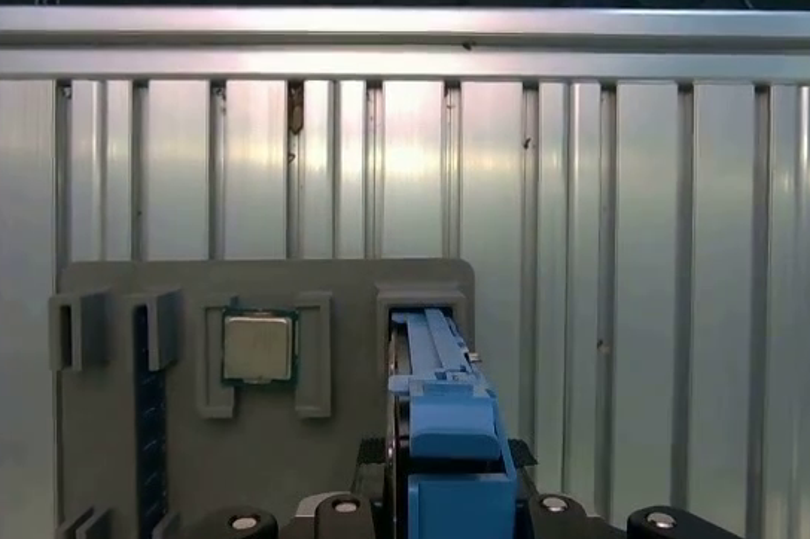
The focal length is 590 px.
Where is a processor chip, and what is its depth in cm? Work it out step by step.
Location: (258, 349)
Edge pixels: (258, 313), (258, 383)
Size in pixels = 383 − 313 = 70 px
Physical size ≈ 3.4 cm
Distance = focal length × physical size ÷ size in pixels = 590 × 3.4 ÷ 70 = 28.7 cm
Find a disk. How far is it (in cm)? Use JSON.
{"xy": [441, 416], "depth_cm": 12.5}
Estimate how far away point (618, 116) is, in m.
0.302
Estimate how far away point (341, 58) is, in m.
0.301
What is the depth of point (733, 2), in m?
1.141
